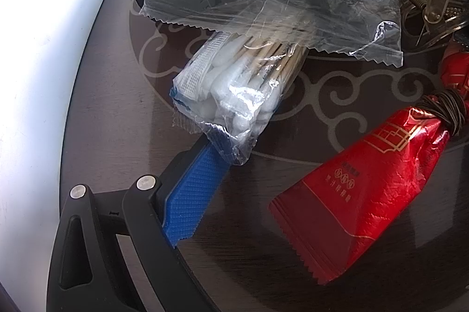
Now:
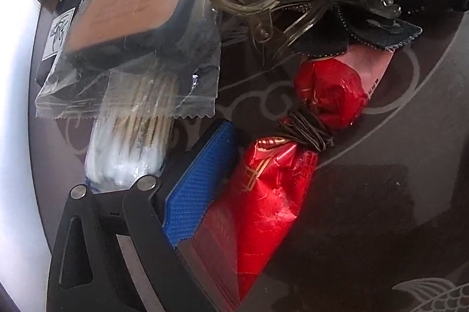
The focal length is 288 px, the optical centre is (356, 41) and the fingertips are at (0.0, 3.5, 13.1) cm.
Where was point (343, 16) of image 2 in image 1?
out of view
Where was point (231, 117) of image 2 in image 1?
[359, 87]
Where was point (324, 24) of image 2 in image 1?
out of view
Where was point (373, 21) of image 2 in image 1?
out of view
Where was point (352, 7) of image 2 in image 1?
out of view
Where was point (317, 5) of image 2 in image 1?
[467, 11]
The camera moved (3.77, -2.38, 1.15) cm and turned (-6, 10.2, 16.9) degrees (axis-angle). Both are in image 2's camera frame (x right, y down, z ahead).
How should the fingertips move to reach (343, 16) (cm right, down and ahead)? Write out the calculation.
Same point in image 1: out of view, so can't triangulate
Depth ≈ 11.4 cm
Right of the camera = (x − centre x) × depth ÷ focal length = (343 − 356) × 11.4 ÷ 288 = -0.5 cm
Down from the camera = (y − centre y) × depth ÷ focal length = (16 − 41) × 11.4 ÷ 288 = -1.0 cm
From the fingertips = (right, down, depth) − fingertips = (-0.5, -1.0, 11.4) − (0.0, 3.5, 13.1) = (-0.5, -4.5, -1.7) cm
Between the fingers? no
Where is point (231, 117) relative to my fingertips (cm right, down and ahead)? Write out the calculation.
Same point in image 1: (359, 87)
Lens distortion: too large to triangulate
Depth ≈ 11.4 cm
Right of the camera ≈ -5.4 cm
Down from the camera ≈ 3.3 cm
From the fingertips = (right, down, depth) − fingertips = (-5.4, 3.3, 11.4) − (0.0, 3.5, 13.1) = (-5.4, -0.2, -1.7) cm
Between the fingers? no
